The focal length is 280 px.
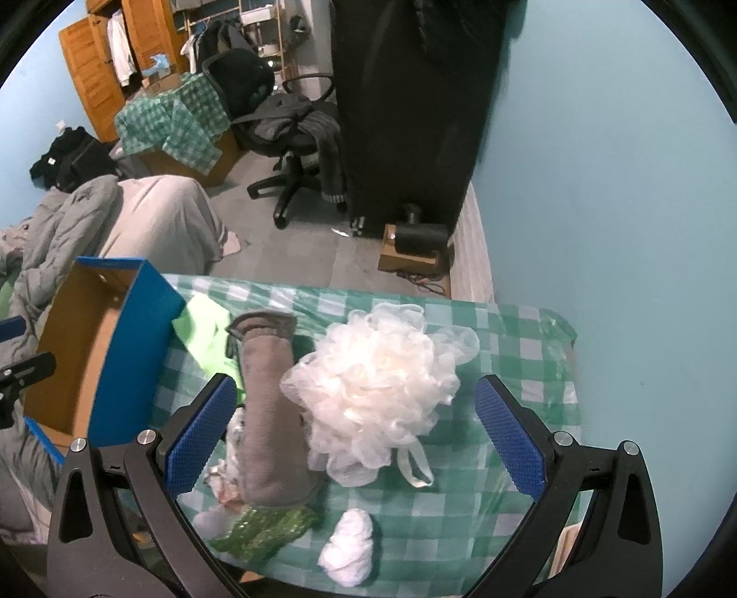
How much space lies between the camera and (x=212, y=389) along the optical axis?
99 mm

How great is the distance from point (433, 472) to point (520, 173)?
2.201ft

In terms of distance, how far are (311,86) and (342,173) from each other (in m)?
1.445

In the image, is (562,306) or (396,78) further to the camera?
(396,78)

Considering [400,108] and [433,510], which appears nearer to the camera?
[433,510]

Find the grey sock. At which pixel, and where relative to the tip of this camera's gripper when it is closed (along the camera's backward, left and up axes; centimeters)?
(272, 414), offset (-8.1, 6.9, -5.6)

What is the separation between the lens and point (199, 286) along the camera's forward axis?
0.368 metres

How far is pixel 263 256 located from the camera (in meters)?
1.317

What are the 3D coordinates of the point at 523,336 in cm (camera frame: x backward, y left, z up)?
(-36.7, -24.7, -5.3)

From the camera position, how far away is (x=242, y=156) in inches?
69.57

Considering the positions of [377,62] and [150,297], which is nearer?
[150,297]

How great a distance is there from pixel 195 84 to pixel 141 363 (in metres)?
1.613

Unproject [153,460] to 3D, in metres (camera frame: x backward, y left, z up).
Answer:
(-0.061, 0.063, -0.050)

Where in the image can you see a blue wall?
(599,207)

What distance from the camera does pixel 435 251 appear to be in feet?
3.740

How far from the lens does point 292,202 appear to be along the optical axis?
4.900 ft

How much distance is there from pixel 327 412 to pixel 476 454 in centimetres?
22.2

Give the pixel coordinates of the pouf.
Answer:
[378,391]

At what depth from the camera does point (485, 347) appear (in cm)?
36.3

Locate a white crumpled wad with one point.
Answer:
(348,545)

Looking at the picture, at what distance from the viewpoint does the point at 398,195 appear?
1.070 m
